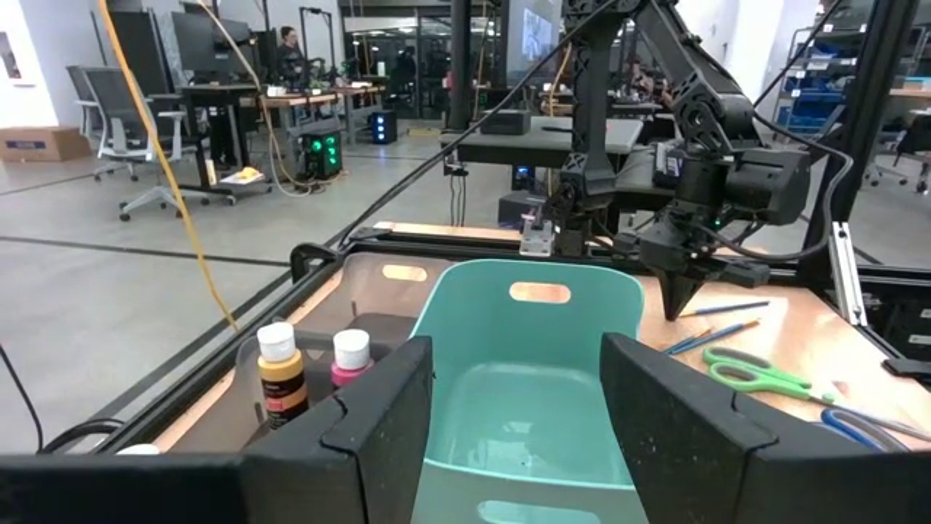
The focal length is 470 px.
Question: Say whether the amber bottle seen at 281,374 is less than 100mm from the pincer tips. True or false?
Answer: False

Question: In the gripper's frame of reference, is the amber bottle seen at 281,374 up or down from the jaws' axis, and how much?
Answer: Down: 154mm

